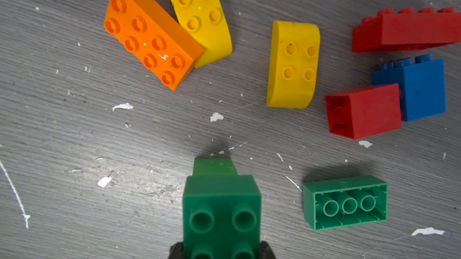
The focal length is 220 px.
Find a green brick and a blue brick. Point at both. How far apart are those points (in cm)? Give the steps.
Green brick: at (347, 201), depth ≈ 18.2 cm
Blue brick: at (420, 77), depth ≈ 15.6 cm
Difference in the image plane ≈ 9.9 cm
Depth difference = 18.2 - 15.6 = 2.6 cm
Distance = √(difference in the image plane² + depth difference²) = √(9.9² + 2.6²) = 10.2 cm
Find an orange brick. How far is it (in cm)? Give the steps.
Location: (148, 31)
Opposite edges: (129, 51), (167, 13)
Size in the image = √((167 - 129)² + (51 - 13)²) = 54 px
Physical size ≈ 3.6 cm
Depth = focal length × physical size / size in the image = 220 × 3.6 / 54 = 14.7 cm
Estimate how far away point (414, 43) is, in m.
0.152
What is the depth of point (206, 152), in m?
0.183
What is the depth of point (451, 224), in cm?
21.3
